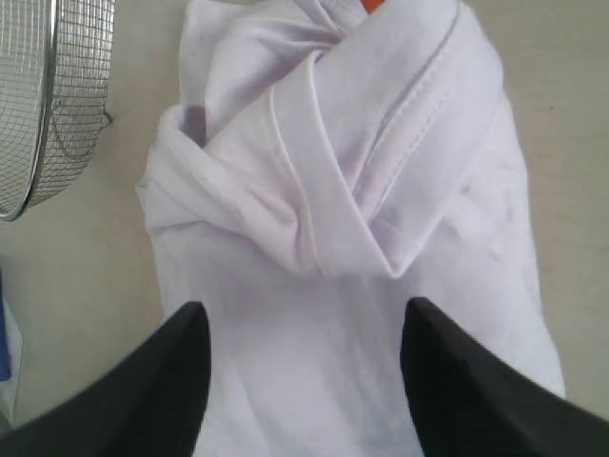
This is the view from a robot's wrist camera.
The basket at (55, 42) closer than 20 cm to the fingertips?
No
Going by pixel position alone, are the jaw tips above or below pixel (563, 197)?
Below
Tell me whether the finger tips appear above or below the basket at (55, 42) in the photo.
Below
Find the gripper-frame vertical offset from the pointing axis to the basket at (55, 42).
Up by 6.6 cm
